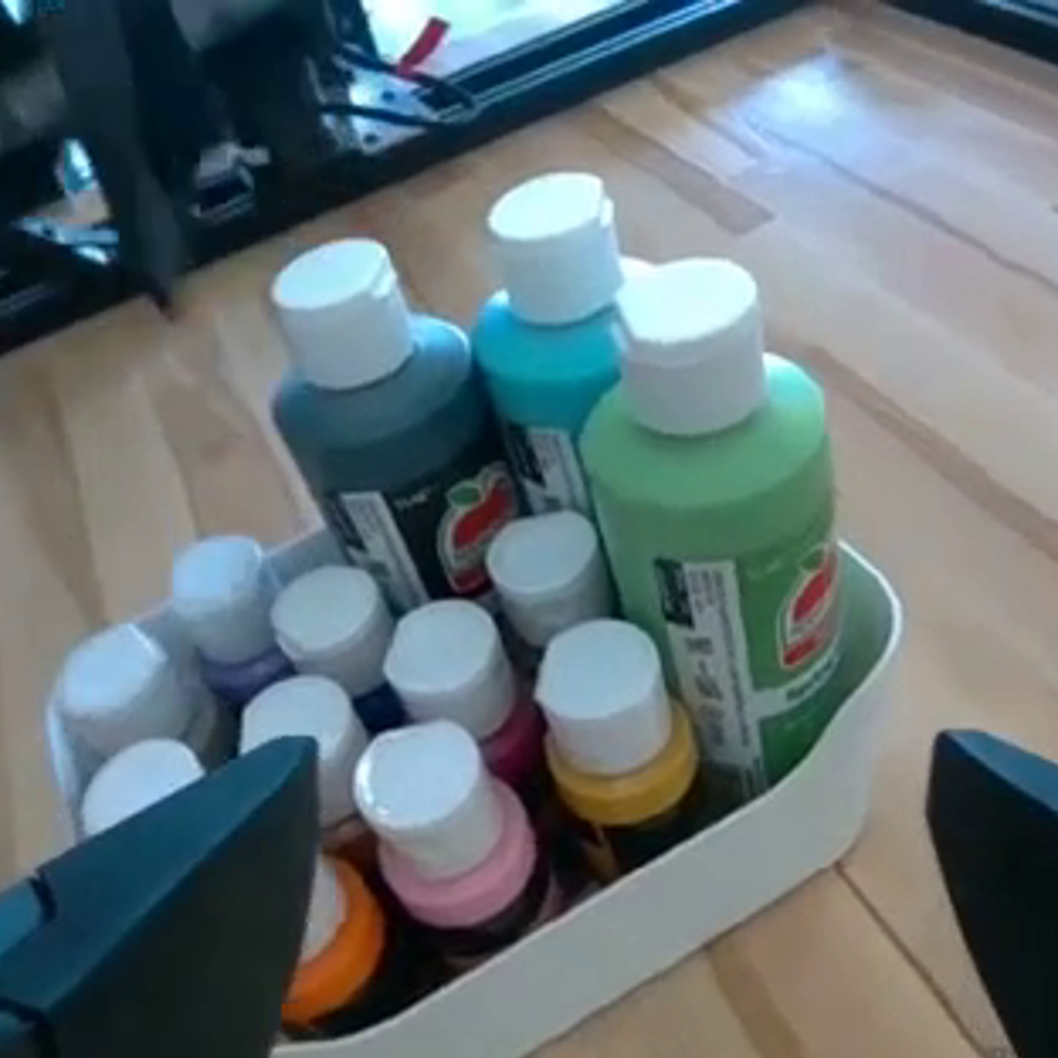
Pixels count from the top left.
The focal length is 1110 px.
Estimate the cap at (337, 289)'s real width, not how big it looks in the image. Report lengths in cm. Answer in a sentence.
I'd estimate 2.7 cm.
